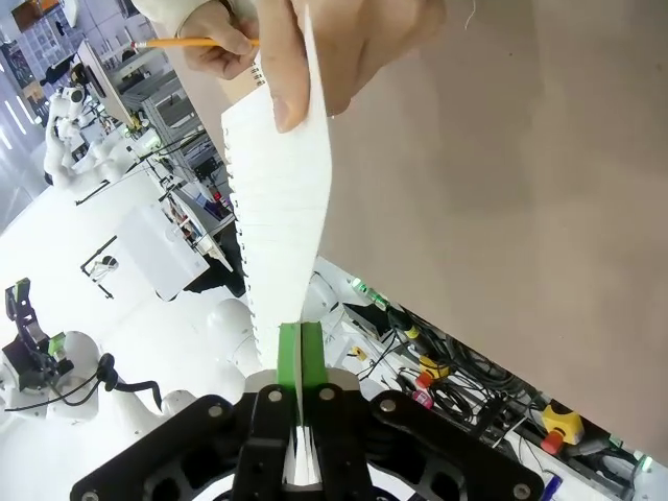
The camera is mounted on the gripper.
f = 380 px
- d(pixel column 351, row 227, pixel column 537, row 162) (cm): 30.9
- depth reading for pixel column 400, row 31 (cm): 12.6
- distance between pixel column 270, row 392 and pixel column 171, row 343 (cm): 298.7
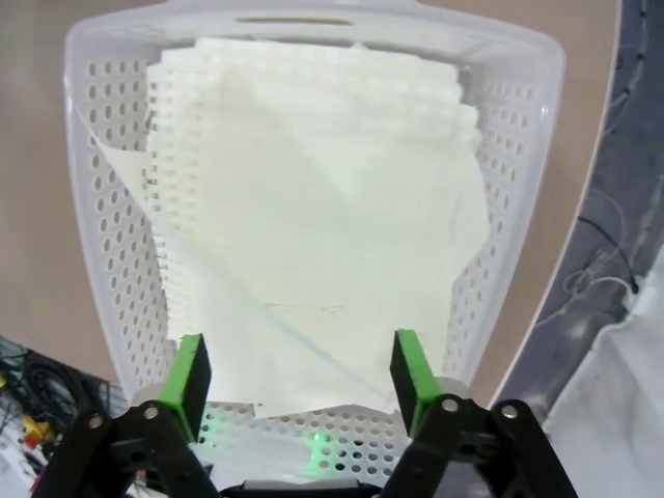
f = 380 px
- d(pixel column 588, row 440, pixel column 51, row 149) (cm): 162.6
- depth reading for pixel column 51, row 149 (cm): 22.6
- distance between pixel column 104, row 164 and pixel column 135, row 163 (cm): 2.8
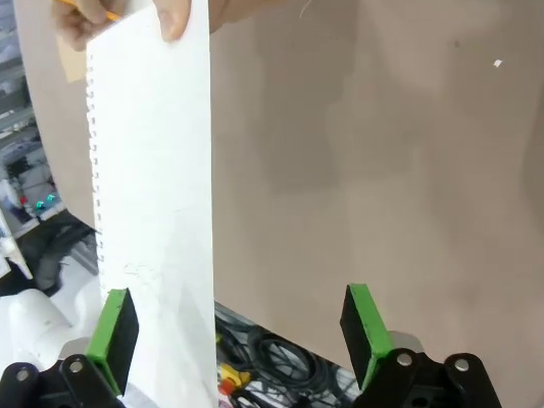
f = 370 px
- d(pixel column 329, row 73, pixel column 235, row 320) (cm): 67.7
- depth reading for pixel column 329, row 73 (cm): 26.4
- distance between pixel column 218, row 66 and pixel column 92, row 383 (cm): 29.2
